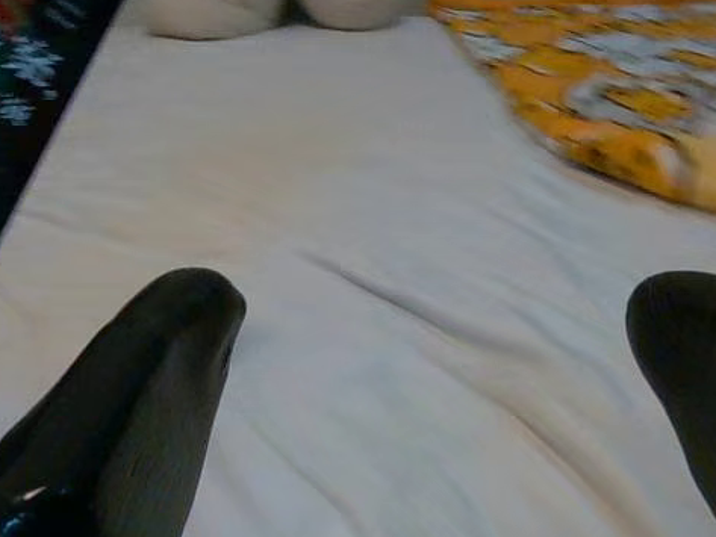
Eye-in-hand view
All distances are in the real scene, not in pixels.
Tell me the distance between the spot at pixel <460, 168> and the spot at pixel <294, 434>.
0.342 metres
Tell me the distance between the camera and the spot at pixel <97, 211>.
0.530 metres
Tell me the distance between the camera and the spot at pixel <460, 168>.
0.579 metres
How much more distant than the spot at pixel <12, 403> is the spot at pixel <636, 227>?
0.127 metres
